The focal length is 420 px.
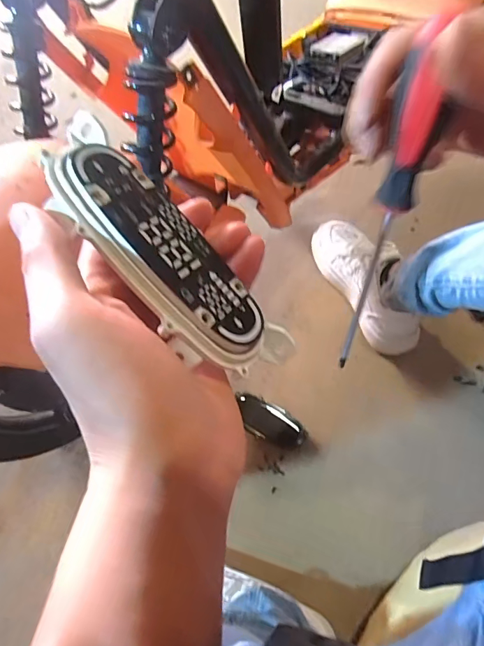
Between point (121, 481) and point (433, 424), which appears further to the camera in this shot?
point (433, 424)

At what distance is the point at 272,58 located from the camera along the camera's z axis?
0.59 meters

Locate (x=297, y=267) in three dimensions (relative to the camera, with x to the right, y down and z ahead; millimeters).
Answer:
(109, -110, 841)

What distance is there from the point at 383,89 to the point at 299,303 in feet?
1.95

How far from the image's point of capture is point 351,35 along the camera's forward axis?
820 mm

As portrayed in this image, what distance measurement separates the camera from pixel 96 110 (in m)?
0.52

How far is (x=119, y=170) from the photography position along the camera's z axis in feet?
0.63

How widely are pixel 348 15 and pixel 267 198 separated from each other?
20.67 inches

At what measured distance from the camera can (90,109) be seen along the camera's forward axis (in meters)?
0.52

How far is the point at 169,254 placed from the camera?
18.7cm

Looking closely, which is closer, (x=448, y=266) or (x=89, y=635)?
(x=89, y=635)

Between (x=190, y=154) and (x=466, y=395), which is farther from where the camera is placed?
(x=466, y=395)

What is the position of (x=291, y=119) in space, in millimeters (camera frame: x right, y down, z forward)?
(81, -334, 698)

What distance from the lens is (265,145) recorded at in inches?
19.06

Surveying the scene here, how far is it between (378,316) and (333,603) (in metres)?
0.44

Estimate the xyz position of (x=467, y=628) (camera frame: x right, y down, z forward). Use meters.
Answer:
(0.174, 0.236, 0.322)

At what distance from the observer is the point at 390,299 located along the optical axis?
2.175ft

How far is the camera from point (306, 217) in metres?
0.91

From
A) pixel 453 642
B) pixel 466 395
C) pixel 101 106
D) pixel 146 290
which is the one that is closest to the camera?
pixel 146 290

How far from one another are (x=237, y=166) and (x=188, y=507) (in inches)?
16.12

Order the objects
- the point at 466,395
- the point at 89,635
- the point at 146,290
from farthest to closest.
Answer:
the point at 466,395, the point at 146,290, the point at 89,635

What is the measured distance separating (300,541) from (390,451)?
22.8 cm

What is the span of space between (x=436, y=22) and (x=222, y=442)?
227 millimetres
